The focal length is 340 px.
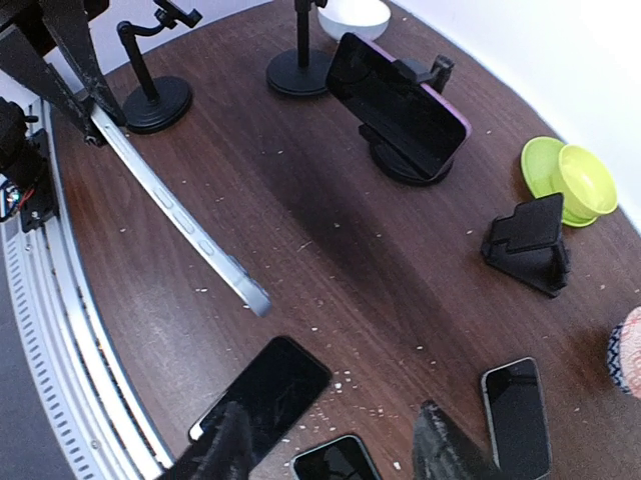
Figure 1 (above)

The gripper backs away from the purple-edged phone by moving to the left.
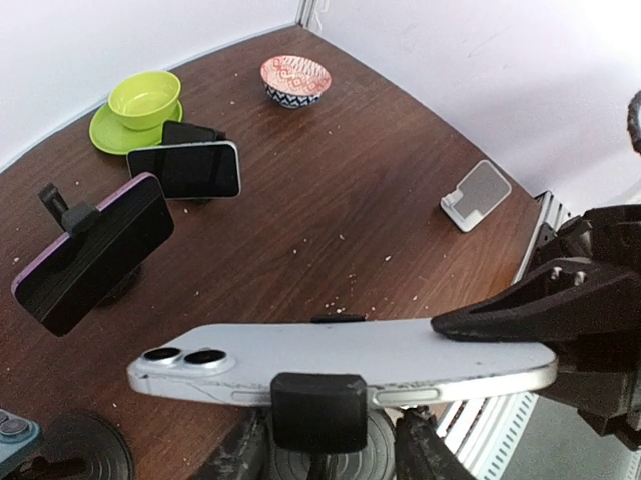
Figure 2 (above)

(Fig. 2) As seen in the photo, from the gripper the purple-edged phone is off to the left.
